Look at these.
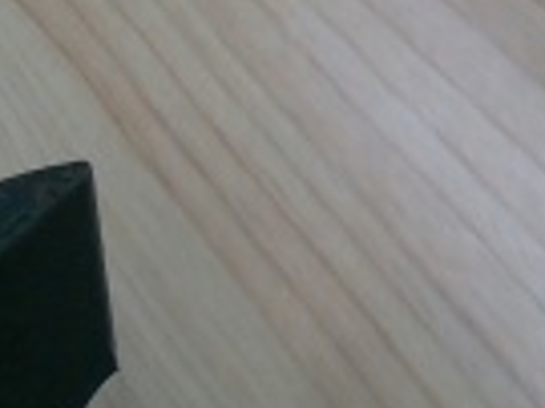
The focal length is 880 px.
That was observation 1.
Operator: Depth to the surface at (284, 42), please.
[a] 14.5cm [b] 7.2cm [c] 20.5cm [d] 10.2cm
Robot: a
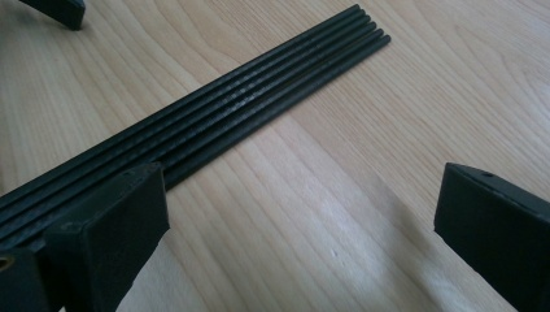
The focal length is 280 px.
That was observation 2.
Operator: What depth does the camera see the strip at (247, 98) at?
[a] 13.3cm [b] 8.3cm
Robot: a
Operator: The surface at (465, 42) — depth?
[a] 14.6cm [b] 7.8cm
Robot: a
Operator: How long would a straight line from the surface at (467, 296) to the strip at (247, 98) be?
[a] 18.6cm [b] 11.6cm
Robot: b
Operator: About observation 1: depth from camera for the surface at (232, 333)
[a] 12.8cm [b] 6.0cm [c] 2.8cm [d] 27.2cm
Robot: a
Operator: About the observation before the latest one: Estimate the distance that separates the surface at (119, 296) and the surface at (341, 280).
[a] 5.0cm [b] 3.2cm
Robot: b
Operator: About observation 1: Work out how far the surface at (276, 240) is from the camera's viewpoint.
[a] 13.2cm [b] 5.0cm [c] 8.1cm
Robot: a
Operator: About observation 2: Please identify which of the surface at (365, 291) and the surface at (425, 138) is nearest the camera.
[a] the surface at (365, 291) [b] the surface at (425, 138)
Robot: a
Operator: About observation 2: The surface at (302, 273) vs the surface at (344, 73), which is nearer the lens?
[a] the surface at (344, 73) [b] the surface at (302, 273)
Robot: b
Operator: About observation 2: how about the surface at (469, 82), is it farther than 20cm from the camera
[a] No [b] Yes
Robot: a
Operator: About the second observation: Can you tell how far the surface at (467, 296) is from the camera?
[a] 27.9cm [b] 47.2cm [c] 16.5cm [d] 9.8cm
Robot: d
